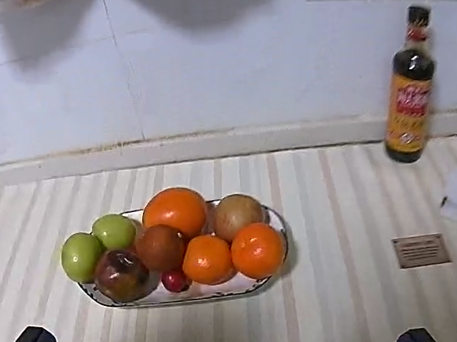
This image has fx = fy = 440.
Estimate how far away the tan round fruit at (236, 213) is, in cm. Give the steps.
Actual span ≈ 6.3 cm
Edge pixels: (213, 227), (257, 202)
Apparent span = √((257 - 213)² + (227 - 202)²) = 51 px
Depth = focal length · actual span / apparent span = 440 · 6.3 / 51 = 54.4 cm
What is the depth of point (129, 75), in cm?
61.4
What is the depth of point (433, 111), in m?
0.670
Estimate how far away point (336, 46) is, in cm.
58.7
